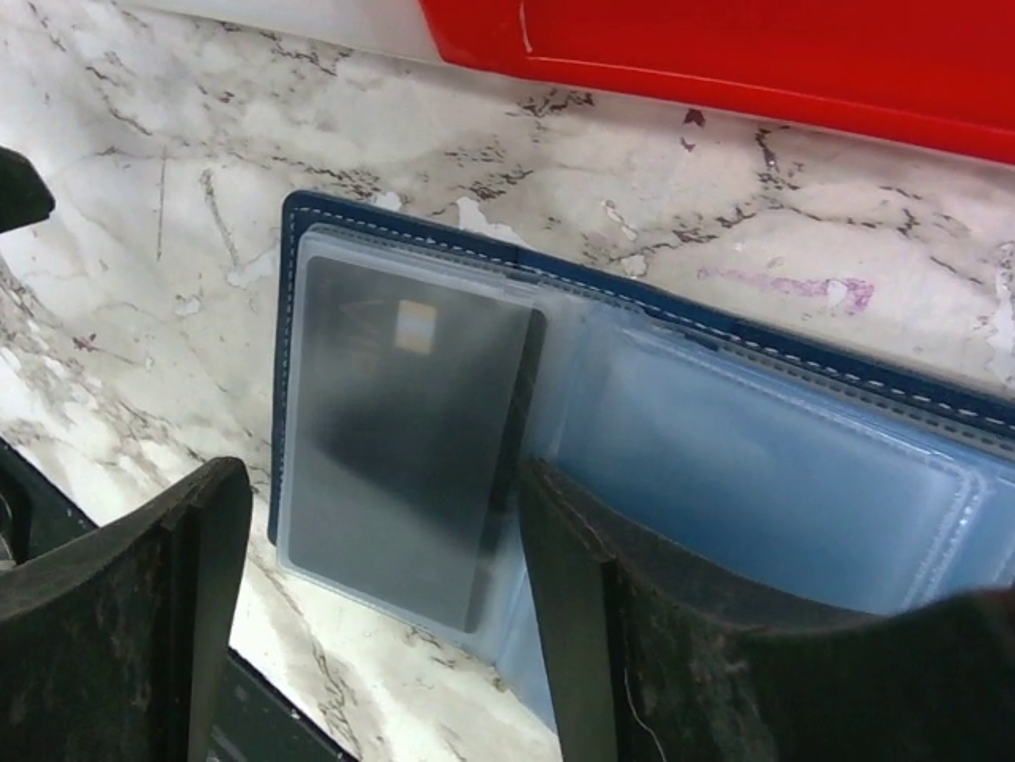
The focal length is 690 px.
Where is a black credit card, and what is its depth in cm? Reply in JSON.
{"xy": [414, 350], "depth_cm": 14.5}
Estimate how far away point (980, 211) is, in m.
0.099
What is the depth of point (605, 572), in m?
0.085
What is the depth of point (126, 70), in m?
0.184
